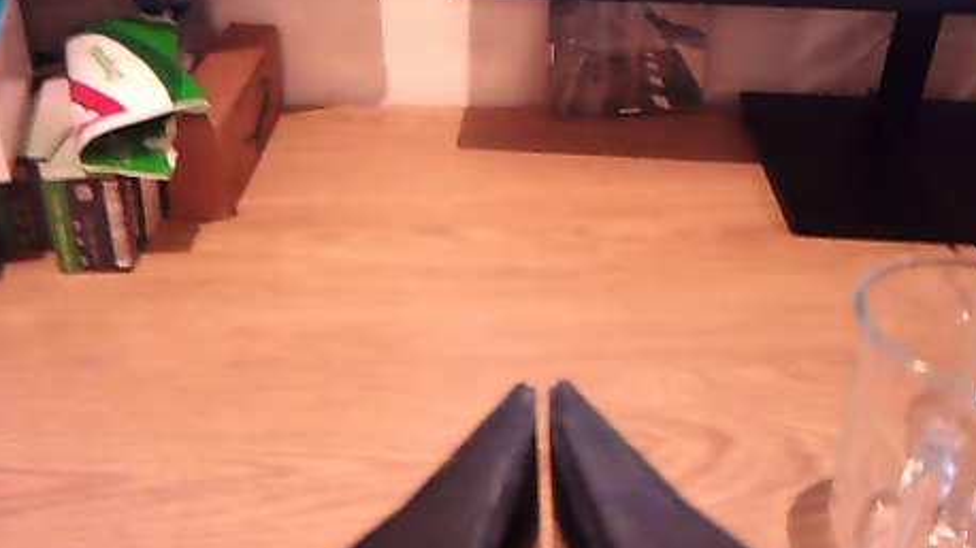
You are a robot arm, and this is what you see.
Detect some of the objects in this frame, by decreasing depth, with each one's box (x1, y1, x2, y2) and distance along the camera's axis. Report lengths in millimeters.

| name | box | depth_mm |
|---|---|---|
| brown wooden box | [168, 23, 283, 222] | 458 |
| green white snack wrapper | [66, 15, 209, 179] | 431 |

